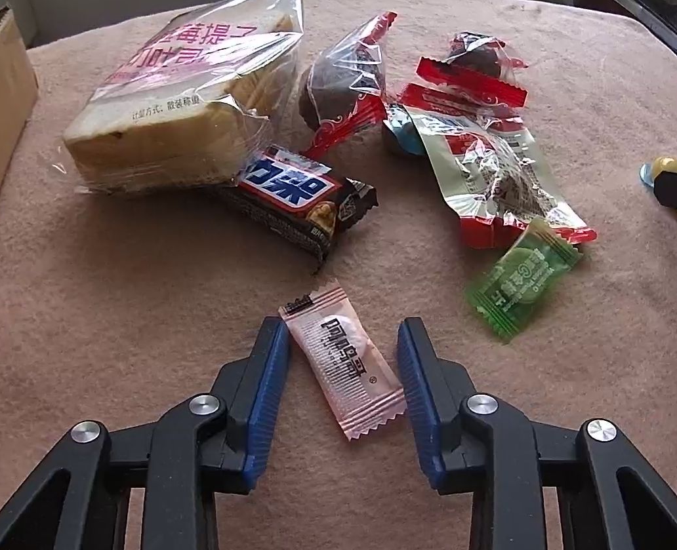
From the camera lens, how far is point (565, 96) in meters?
0.218

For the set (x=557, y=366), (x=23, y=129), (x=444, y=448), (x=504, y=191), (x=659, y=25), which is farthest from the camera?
(x=659, y=25)

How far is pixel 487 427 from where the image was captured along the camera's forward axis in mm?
75

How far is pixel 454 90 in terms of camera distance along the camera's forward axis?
0.650ft

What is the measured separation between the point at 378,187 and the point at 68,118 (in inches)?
6.95

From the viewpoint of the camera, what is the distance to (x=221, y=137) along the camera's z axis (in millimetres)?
124

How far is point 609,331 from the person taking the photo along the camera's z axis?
0.135 m

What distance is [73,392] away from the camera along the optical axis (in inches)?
4.37

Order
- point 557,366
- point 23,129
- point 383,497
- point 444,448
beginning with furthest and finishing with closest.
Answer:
point 23,129 → point 557,366 → point 383,497 → point 444,448

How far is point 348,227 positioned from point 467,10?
25.6cm

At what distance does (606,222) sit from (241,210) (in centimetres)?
16.7

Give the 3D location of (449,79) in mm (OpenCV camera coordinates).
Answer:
(55, -96, 178)

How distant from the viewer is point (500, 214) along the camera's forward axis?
0.483 feet

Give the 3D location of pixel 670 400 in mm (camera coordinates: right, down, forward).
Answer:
(135, 58, 119)

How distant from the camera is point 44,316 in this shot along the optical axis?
0.402 ft

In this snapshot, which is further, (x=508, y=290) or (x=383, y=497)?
(x=508, y=290)

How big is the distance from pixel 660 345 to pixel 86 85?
33.3cm

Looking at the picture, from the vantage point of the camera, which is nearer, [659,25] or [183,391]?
[183,391]

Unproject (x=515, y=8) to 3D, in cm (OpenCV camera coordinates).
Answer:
(16.5, -24.0, 28.5)

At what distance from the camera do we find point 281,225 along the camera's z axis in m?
0.139

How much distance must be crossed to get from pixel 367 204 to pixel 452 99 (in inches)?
3.56

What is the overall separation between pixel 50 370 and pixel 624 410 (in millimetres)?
208

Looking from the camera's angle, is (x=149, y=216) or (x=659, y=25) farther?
(x=659, y=25)
